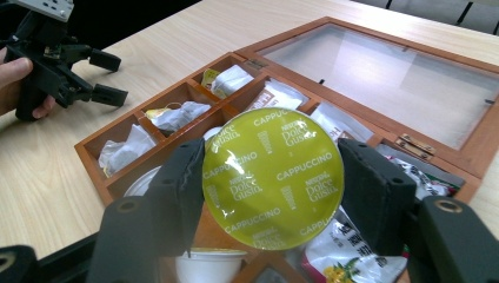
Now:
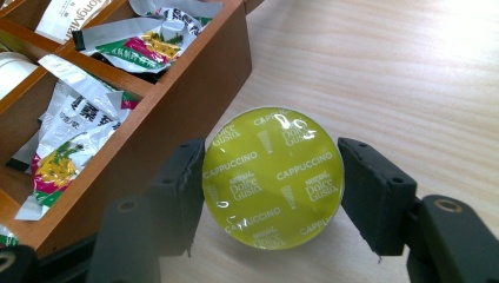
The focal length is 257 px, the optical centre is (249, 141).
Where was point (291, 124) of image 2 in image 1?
moved
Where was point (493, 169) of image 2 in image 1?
out of view
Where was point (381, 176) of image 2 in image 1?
on the gripper
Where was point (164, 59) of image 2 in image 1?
hidden
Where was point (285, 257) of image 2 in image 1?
out of view
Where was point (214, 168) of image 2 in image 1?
moved
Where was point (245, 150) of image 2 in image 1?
moved
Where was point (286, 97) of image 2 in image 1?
hidden
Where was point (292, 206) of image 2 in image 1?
moved
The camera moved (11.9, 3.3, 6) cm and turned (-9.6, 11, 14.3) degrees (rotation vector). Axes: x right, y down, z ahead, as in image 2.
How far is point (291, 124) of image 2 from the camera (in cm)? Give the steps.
In image 1: it moved, so can't triangulate
Estimated depth ~ 8.7 cm
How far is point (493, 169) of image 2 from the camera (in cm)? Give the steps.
In image 1: out of view, so can't triangulate
Estimated depth ~ 12.9 cm
